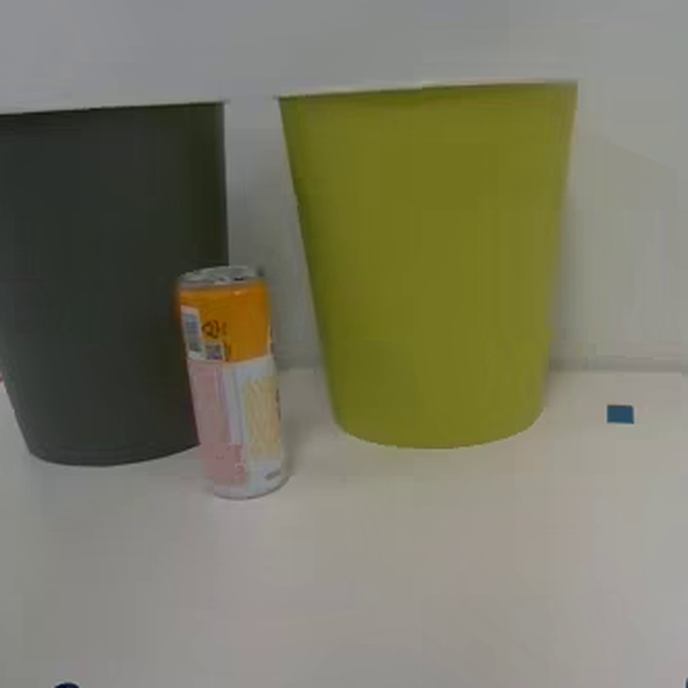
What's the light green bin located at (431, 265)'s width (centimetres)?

Roughly 17.2 centimetres

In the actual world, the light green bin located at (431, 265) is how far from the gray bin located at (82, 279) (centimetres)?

Roughly 21.6 centimetres

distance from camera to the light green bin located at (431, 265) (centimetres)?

Roughly 50.4 centimetres

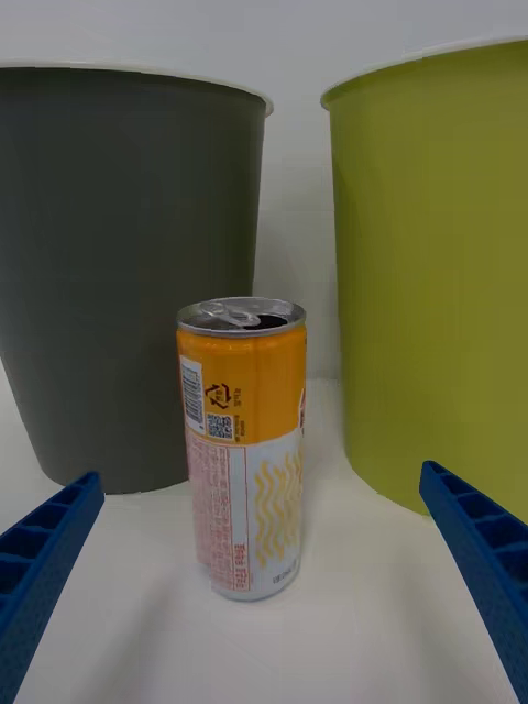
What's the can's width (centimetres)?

Roughly 4.9 centimetres

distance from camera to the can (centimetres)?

Roughly 16.8 centimetres

